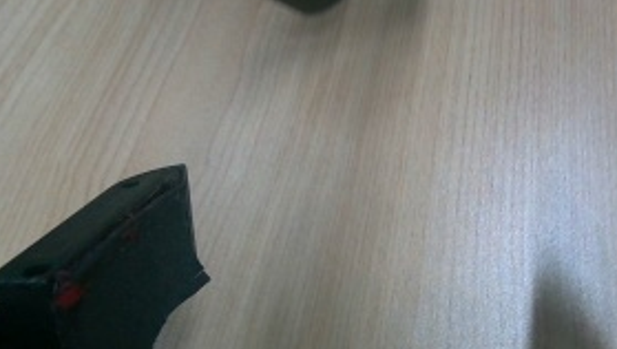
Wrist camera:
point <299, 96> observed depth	0.144 m
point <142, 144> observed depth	0.143 m
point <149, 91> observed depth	0.152 m
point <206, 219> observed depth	0.130 m
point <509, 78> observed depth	0.138 m
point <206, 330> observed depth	0.117 m
